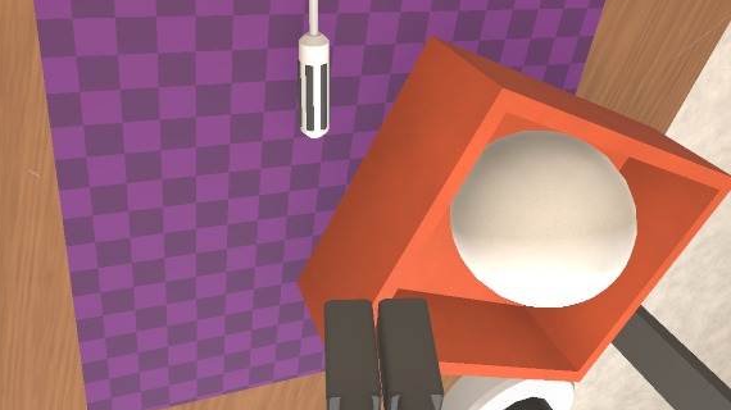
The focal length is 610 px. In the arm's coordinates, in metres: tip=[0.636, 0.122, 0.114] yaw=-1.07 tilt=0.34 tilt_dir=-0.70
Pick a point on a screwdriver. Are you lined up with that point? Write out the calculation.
Screwdriver: pixel (313, 42)
Where the gripper would land: (233, 64)
Error right in the image ≈ 0.027 m
Error up in the image ≈ 0.008 m
Image right, in the arm's axes = (cos(yaw), sin(yaw)) = (cos(-1.07), sin(-1.07)) = (0.480, -0.877)
Image up, in the arm's axes = (-sin(yaw), cos(yaw)) = (0.877, 0.480)
Move = error right × image right + error up × image up = 0.027 × (0.480, -0.877) + 0.008 × (0.877, 0.480) = (0.020, -0.020) m
New position = tip + move = (0.636, 0.122) + (0.020, -0.020) = (0.656, 0.102) m
Distance to move = √(0.020² + (-0.020)²) = 0.028 m
Lined up (within 0.02 m)? 0.028 ≥ 0.02, so no
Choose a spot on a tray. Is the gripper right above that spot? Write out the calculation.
Tray: pixel (427, 178)
Where the gripper would land: (233, 64)
Error right in the image ≈ 0.060 m
Error up in the image ≈ -0.038 m
Image right, in the arm's axes = (cos(yaw), sin(yaw)) = (cos(-1.07), sin(-1.07)) = (0.480, -0.877)
Image up, in the arm's axes = (-sin(yaw), cos(yaw)) = (0.877, 0.480)
Move = error right × image right + error up × image up = 0.060 × (0.480, -0.877) + (-0.038) × (0.877, 0.480) = (-0.005, -0.071) m
New position = tip + move = (0.636, 0.122) + (-0.005, -0.071) = (0.631, 0.051) m
Distance to move = √((-0.005)² + (-0.071)²) = 0.071 m
Lined up (within 0.02 m)? 0.071 ≥ 0.02, so no
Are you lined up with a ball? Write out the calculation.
Ball: pixel (544, 219)
Where the gripper would land: (233, 64)
Error right in the image ≈ 0.096 m
Error up in the image ≈ -0.051 m
Image right, in the arm's axes = (cos(yaw), sin(yaw)) = (cos(-1.07), sin(-1.07)) = (0.480, -0.877)
Image up, in the arm's axes = (-sin(yaw), cos(yaw)) = (0.877, 0.480)
Move = error right × image right + error up × image up = 0.096 × (0.480, -0.877) + (-0.051) × (0.877, 0.480) = (0.001, -0.109) m
New position = tip + move = (0.636, 0.122) + (0.001, -0.109) = (0.637, 0.013) m
Distance to move = √(0.001² + (-0.109)²) = 0.109 m
Lined up (within 0.02 m)? 0.109 ≥ 0.02, so no
